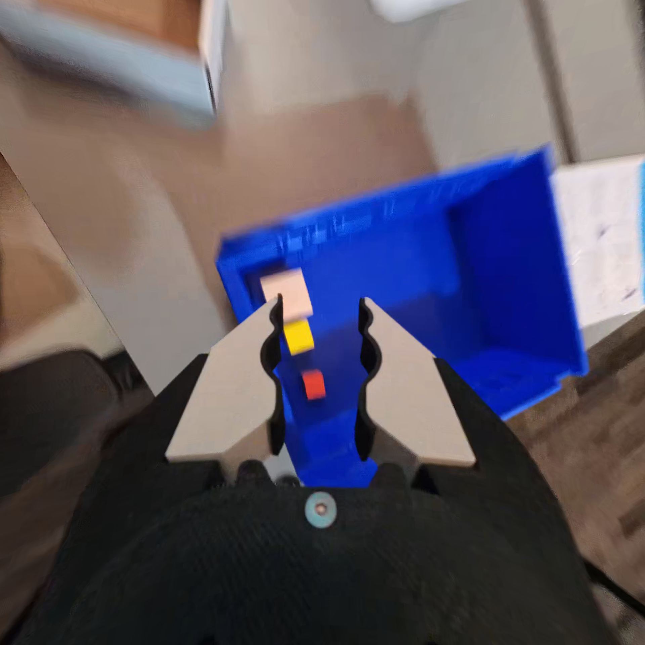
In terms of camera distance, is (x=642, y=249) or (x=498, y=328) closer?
(x=498, y=328)

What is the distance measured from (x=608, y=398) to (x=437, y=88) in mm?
1936

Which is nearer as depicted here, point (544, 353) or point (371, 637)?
point (371, 637)

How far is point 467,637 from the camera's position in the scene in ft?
0.122

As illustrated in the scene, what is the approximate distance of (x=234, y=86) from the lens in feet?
0.851

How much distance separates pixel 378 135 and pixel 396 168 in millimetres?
40

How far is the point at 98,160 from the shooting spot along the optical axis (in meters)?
0.238

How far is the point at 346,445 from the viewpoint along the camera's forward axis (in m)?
0.266

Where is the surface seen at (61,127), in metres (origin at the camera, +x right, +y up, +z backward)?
(-0.222, 0.166, -0.230)

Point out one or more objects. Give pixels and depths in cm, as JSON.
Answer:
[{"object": "blue bin", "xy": [488, 279], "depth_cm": 32.1}]

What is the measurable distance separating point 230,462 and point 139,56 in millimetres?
300

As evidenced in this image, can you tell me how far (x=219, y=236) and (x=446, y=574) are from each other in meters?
0.284

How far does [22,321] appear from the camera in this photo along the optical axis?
11.93 inches

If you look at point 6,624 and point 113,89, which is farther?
point 6,624

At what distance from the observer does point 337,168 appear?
0.290m

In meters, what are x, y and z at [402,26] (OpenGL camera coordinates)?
(0.087, 0.321, -0.293)

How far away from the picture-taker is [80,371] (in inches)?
8.89

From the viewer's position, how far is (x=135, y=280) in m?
0.253
